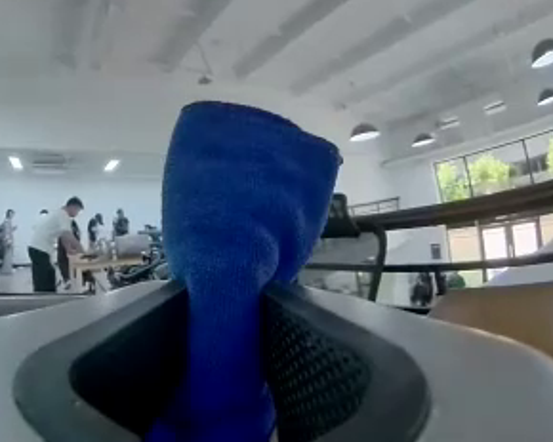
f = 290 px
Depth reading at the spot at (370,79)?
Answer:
Estimated at 5.06 m.
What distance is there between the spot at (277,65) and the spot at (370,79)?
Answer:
~1.92 m
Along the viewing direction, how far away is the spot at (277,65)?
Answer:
4.44 m, roughly.
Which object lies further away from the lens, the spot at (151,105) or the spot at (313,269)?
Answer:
The spot at (151,105), I'd say.
